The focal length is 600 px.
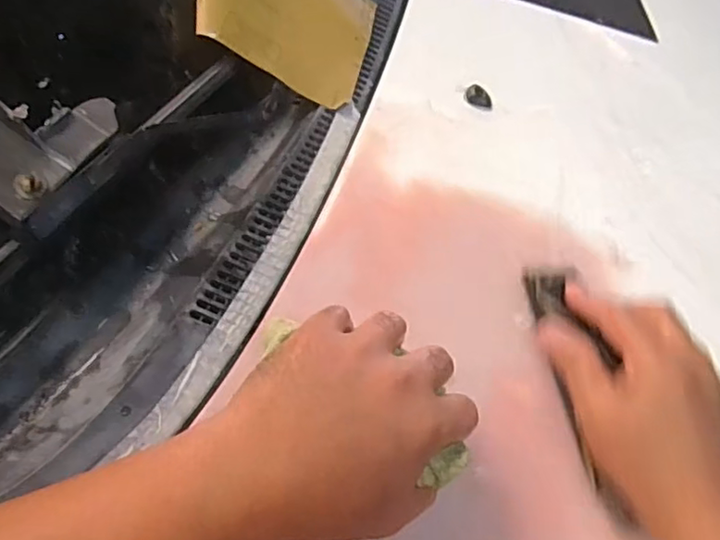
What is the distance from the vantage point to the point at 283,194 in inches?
16.14

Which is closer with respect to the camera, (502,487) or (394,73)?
(502,487)

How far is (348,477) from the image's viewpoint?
262mm

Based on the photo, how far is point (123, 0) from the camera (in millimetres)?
412

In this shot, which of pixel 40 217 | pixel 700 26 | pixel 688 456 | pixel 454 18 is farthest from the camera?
pixel 700 26

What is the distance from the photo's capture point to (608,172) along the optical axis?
1.851ft

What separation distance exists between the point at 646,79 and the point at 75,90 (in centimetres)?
55.4

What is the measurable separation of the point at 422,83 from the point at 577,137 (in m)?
0.15

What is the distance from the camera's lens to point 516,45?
0.59 m

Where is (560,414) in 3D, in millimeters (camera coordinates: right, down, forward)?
(124, 93, 423)

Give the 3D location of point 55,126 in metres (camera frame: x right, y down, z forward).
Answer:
(-0.178, -0.085, 0.322)

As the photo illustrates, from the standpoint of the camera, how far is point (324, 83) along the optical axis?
468 millimetres

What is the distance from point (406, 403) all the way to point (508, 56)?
399 mm

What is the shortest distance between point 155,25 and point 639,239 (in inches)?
16.55

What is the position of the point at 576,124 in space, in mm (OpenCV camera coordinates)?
(183, -129, 574)

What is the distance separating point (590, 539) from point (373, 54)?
384 millimetres

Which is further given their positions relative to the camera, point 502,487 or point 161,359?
point 502,487

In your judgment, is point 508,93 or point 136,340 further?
point 508,93

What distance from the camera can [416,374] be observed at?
0.30 meters

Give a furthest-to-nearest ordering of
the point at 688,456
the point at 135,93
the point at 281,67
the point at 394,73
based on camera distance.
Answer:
the point at 394,73, the point at 281,67, the point at 135,93, the point at 688,456

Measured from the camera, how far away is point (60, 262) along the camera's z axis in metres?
0.33

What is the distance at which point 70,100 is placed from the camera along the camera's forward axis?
352 mm

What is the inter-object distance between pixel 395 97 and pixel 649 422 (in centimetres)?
28.4
